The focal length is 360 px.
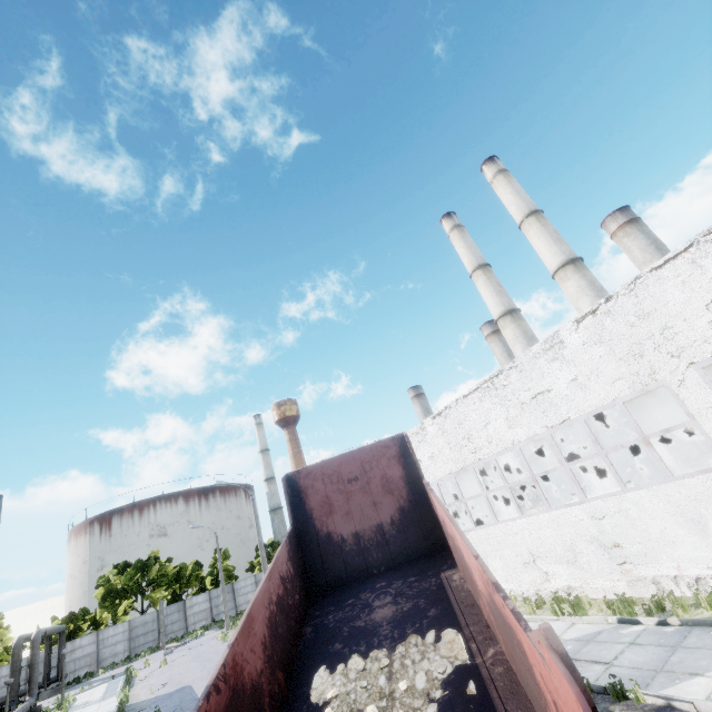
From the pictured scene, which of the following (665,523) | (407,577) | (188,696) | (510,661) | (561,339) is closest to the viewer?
(510,661)

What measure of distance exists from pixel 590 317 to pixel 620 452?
10.0 meters

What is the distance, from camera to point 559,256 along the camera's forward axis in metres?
30.8

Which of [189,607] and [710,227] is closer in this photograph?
[710,227]

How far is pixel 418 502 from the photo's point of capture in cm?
781

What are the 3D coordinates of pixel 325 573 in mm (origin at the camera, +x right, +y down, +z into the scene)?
(-639, 4544, 7438)

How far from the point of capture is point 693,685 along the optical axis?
631cm

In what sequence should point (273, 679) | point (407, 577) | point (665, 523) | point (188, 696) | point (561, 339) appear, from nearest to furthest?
point (273, 679), point (407, 577), point (665, 523), point (561, 339), point (188, 696)

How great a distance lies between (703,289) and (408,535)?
378 inches

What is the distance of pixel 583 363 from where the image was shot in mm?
11547

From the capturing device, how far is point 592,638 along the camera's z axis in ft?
30.0

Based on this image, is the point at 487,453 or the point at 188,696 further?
the point at 188,696

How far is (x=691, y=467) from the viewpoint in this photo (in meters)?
17.5

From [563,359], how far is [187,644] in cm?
4321

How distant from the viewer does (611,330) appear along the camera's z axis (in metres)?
10.8

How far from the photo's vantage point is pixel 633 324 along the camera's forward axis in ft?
34.0

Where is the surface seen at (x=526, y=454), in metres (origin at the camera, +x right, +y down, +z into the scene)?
(15.81, 9.12, 32.97)

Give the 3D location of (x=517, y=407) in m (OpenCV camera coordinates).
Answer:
(6.17, 1.97, 13.58)

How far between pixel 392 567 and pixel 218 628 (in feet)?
144

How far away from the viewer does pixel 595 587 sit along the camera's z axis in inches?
452

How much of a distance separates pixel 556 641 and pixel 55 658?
56.5 metres

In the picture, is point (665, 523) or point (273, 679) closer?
point (273, 679)

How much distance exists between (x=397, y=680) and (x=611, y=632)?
319 inches
